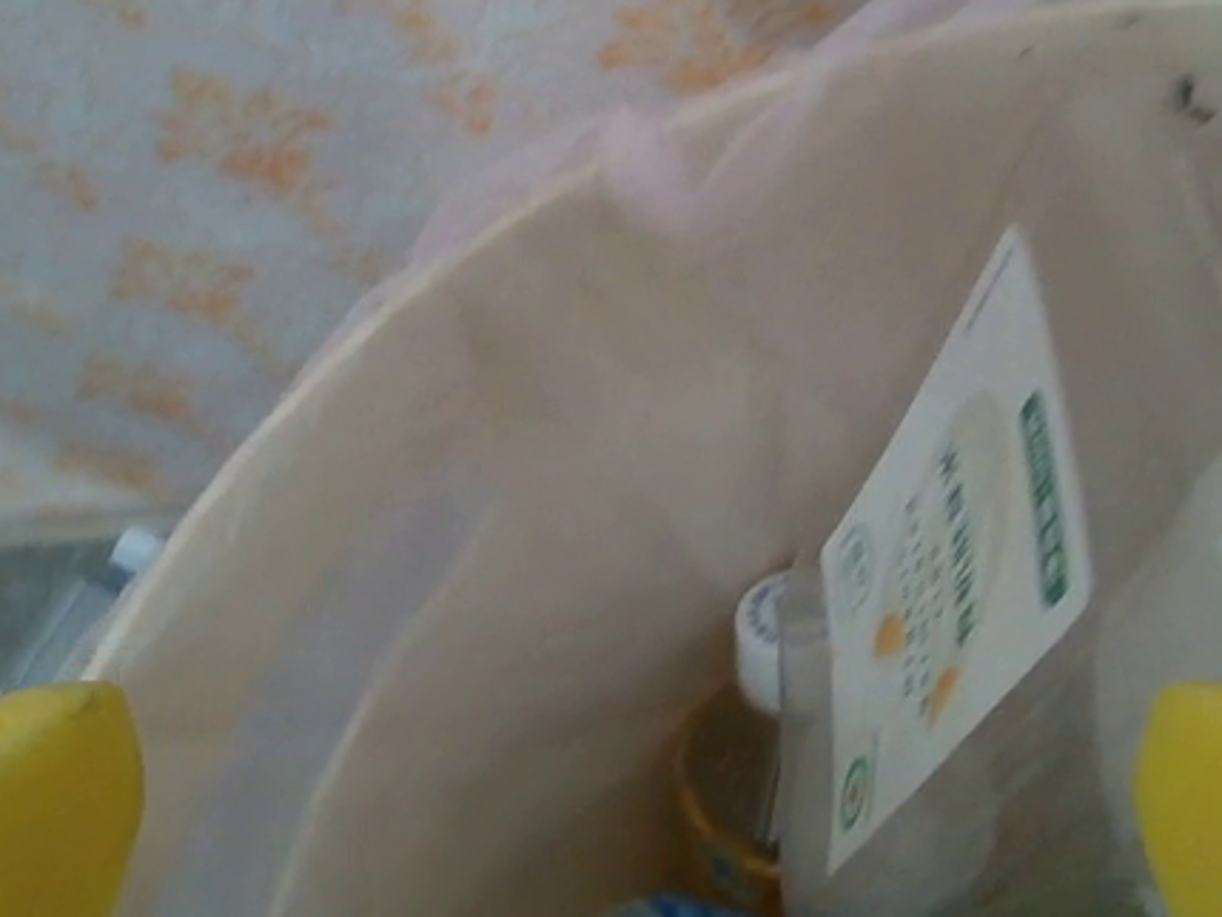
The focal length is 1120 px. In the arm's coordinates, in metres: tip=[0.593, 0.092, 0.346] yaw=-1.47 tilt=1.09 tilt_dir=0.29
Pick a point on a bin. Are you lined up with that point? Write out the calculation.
Bin: pixel (477, 522)
Going straight down, the gripper lands at: (874, 907)
Offset right in the picture ~ -0.050 m
Offset up in the picture ~ 0.053 m
Picture right, in the arm's axes = (cos(yaw), sin(yaw)) = (cos(-1.47), sin(-1.47)) = (0.101, -0.995)
Picture up, in the arm's axes = (-sin(yaw), cos(yaw)) = (0.995, 0.101)
Move = offset right * picture right + offset up * picture up = -0.050 * (0.101, -0.995) + 0.053 * (0.995, 0.101) = (0.048, 0.055) m
Goal = tip + move = (0.593, 0.092) + (0.048, 0.055) = (0.641, 0.147) m
Length of the move = sqrt(0.048**2 + 0.055**2) = 0.073 m
Lined up (within 0.02 m)? 0.073 >= 0.02, so no
